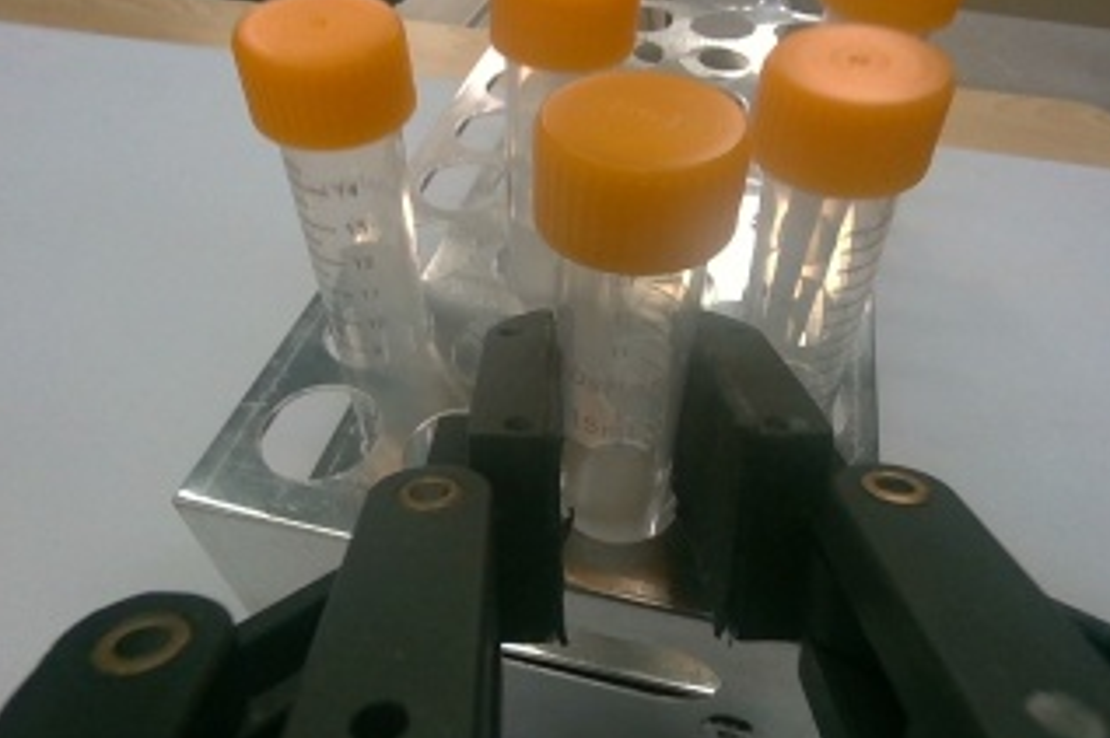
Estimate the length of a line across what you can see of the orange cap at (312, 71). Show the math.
Physical span ≈ 2.0 cm
Endpoints: (244, 85), (408, 52)
Span in pixels = √((408 - 244)² + (85 - 52)²) = 167 px
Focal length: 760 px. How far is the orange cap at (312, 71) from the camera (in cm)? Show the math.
Depth = focal length · physical span / span in pixels = 760 · 2.0 / 167 = 9.1 cm
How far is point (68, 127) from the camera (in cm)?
31.9
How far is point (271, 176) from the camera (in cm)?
29.6
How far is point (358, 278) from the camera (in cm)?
9.8
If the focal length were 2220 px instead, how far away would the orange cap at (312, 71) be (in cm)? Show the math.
Depth = focal length · physical span / span in pixels = 2220 · 2.0 / 167 = 26.6 cm
